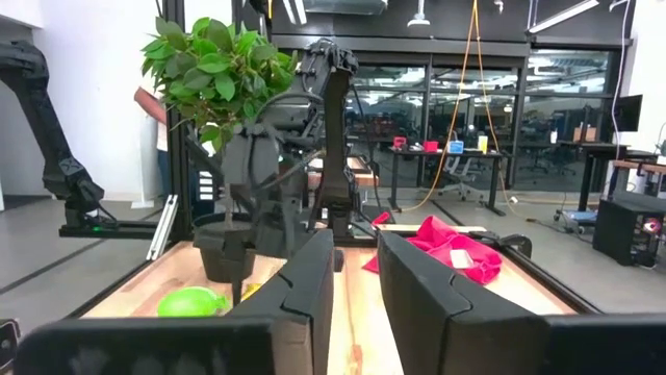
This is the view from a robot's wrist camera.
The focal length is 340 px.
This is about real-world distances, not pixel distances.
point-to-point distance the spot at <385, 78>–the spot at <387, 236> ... 504.7 cm.
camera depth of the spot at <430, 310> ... 7.0 cm.
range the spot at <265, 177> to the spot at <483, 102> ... 509.9 cm.
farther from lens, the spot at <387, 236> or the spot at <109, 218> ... The spot at <109, 218>.
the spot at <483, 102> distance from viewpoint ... 478.3 cm.
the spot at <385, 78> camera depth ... 484.4 cm.
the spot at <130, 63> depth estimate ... 354.1 cm.
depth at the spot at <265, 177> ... 35.3 cm.
